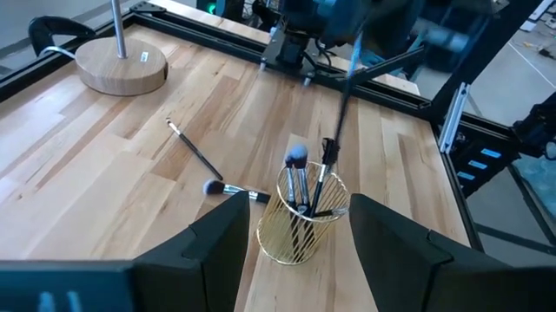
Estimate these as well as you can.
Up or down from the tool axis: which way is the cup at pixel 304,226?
Down

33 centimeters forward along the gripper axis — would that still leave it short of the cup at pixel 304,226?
No

